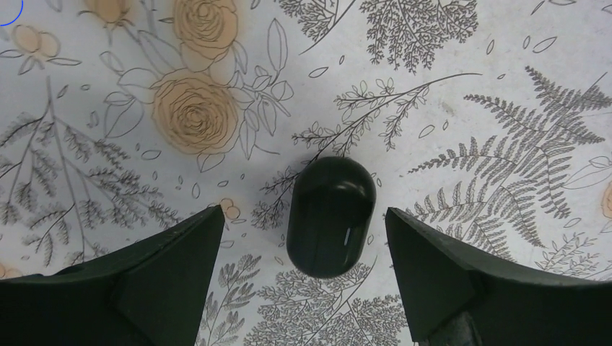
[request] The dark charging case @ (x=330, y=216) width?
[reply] 1.5 inches.
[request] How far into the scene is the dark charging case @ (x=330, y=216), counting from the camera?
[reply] 5.6 inches.
